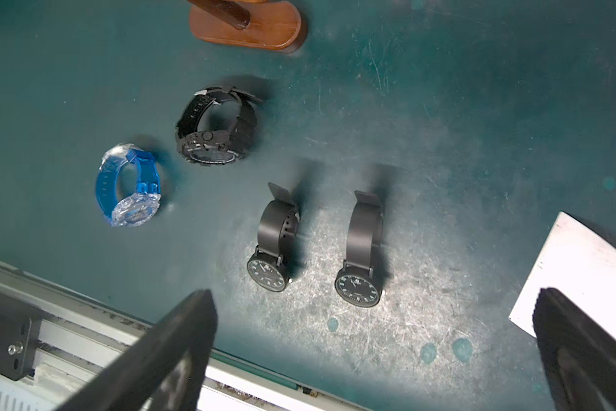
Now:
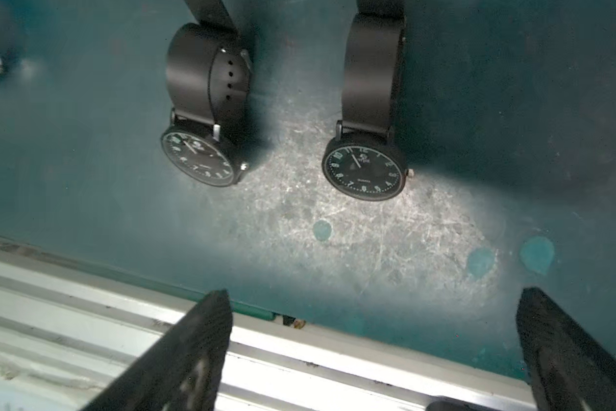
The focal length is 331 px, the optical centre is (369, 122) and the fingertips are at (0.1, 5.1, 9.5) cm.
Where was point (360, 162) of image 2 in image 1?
[355, 284]
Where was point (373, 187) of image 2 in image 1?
[363, 298]
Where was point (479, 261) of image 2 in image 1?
[427, 352]
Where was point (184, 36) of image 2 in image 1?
[270, 209]
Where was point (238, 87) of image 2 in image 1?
[290, 230]
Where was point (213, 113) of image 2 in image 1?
[279, 250]
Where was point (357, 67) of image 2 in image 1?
[355, 231]
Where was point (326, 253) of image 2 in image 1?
[334, 340]
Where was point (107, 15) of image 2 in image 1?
[222, 183]
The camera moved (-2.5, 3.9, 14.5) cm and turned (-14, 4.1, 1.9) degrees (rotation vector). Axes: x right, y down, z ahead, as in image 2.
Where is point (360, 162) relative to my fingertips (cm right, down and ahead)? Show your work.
In image 1: (355, 284)
Lens distortion: small, but non-square pixels can throw off triangulation
Estimated depth ≈ 15.3 cm
Right of the camera = (x - centre x) × depth / focal length = (360 - 369) × 15.3 / 331 = -0.4 cm
Down from the camera = (y - centre y) × depth / focal length = (162 - 122) × 15.3 / 331 = 1.8 cm
Offset = (right, down, depth) - fingertips = (-0.4, 1.8, 15.3) - (0.1, 5.1, 9.5) = (-0.5, -3.3, 5.8) cm
Between the fingers? no
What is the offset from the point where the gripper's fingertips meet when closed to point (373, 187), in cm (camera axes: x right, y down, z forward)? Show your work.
In image 1: (363, 298)
Lens distortion: small
With the camera's turn undone = (363, 298) rotated by (14, -4.1, -1.9) degrees = (345, 205)
Shift in x = 345 - 373 = -28 px
Pixels from centre = 345 - 369 = -24 px
Depth = (focal length × move right - pixels from centre × move ahead) / shift = (331 × (-2.5) - (-24) × 14.5) / (-28) = (-827.5 - (-348)) / (-28) = -479.5 / (-28) = 17.1 cm
Right of the camera ≈ 0.2 cm
Down from the camera ≈ 3.1 cm
Offset = (right, down, depth) - fingertips = (0.2, 3.1, 17.1) - (0.1, 5.1, 9.5) = (0.1, -2.0, 7.6) cm
Between the fingers? no
